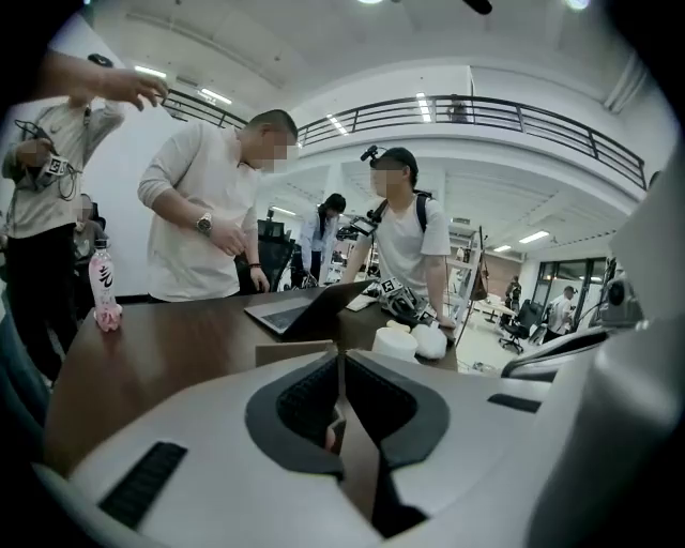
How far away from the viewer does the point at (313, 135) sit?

It's roughly 2791 millimetres from the lens.

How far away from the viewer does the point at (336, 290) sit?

It's roughly 371 millimetres from the lens.

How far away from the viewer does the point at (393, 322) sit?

It's roughly 610 millimetres from the lens.

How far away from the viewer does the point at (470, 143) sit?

It's roughly 1295 millimetres from the lens.

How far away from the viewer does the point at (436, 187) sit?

It's roughly 2532 millimetres from the lens.

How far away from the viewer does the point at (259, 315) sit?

It's roughly 483 millimetres from the lens.

